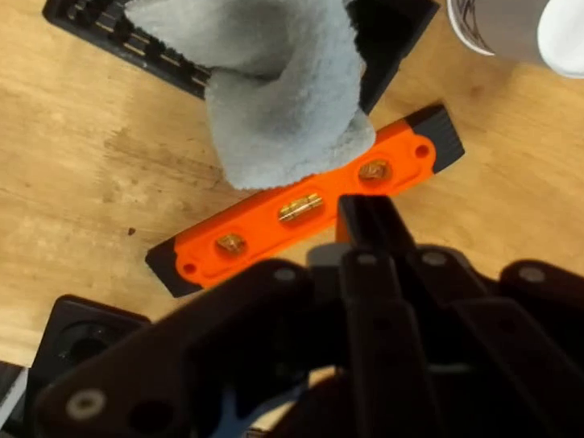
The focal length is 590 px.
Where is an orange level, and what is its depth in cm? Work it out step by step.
Location: (283, 215)
Endpoints: (158, 276), (453, 128)
Size in pixels = √((453 − 158)² + (276 − 128)²) = 330 px
Actual size ≈ 22.7 cm
Distance = focal length × actual size ÷ size in pixels = 590 × 22.7 ÷ 330 = 40.6 cm
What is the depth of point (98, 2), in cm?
25.8
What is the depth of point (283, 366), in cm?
12.3
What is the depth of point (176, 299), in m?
0.446
